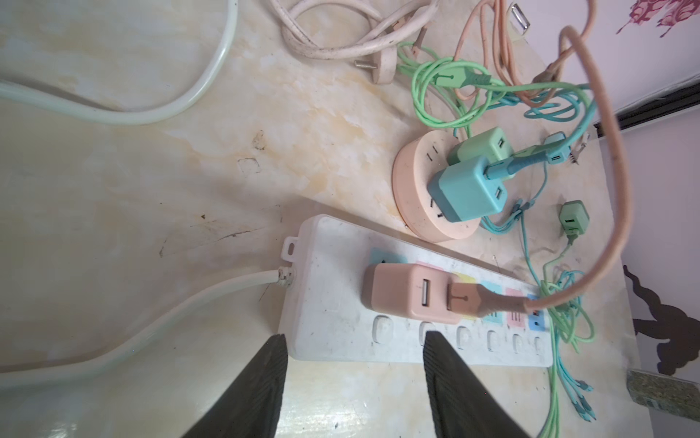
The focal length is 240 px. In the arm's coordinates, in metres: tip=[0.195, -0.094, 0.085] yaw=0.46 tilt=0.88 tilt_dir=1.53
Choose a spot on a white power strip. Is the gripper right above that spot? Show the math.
White power strip: pixel (333, 303)
Where the gripper would land: (306, 329)
Offset right in the picture ≈ 0.016 m
Offset up in the picture ≈ 0.012 m
Picture right, in the arm's axes = (cos(yaw), sin(yaw)) = (cos(0.46), sin(0.46)) = (0.896, 0.444)
Picture up, in the arm's axes = (-sin(yaw), cos(yaw)) = (-0.444, 0.896)
Move = offset right × picture right + offset up × picture up = 0.016 × (0.896, 0.444) + 0.012 × (-0.444, 0.896) = (0.009, 0.018) m
Target = tip + move = (0.195, -0.094) + (0.009, 0.018) = (0.204, -0.076) m
Distance to move = √(0.009² + 0.018²) = 0.02012 m
Lined up (within 0.02 m)? 0.02012 ≥ 0.02, so no
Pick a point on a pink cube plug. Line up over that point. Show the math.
Pink cube plug: pixel (409, 296)
Where the gripper would land: (306, 329)
Offset right in the picture ≈ 0.038 m
Offset up in the picture ≈ 0.017 m
Picture right, in the arm's axes = (cos(yaw), sin(yaw)) = (cos(0.46), sin(0.46)) = (0.896, 0.444)
Picture up, in the arm's axes = (-sin(yaw), cos(yaw)) = (-0.444, 0.896)
Move = offset right × picture right + offset up × picture up = 0.038 × (0.896, 0.444) + 0.017 × (-0.444, 0.896) = (0.027, 0.032) m
Target = tip + move = (0.195, -0.094) + (0.027, 0.032) = (0.222, -0.062) m
Distance to move = √(0.027² + 0.032²) = 0.042 m
Lined up already (within 0.02 m)? 0.042 ≥ 0.02, so no
